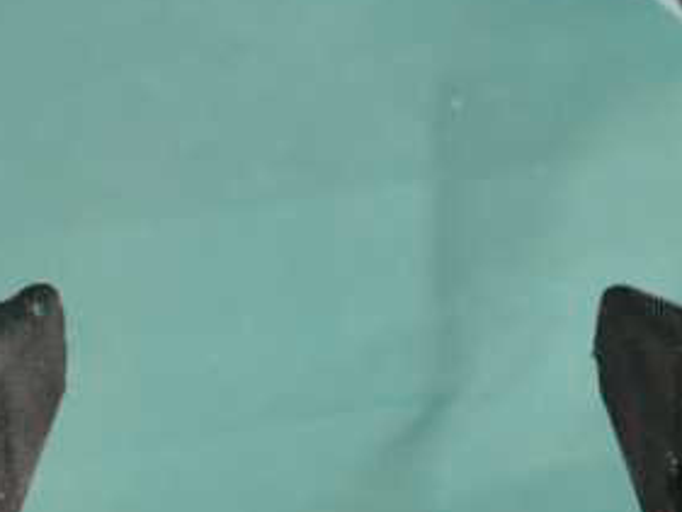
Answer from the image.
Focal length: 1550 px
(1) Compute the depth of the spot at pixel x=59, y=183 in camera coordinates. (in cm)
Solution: ~41.9 cm
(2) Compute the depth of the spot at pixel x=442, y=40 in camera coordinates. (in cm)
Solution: ~42.3 cm
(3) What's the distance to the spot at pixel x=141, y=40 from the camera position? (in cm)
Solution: ~40.5 cm
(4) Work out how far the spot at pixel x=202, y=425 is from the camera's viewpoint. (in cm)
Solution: ~46.3 cm
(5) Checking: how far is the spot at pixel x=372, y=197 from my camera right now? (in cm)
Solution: ~44.0 cm
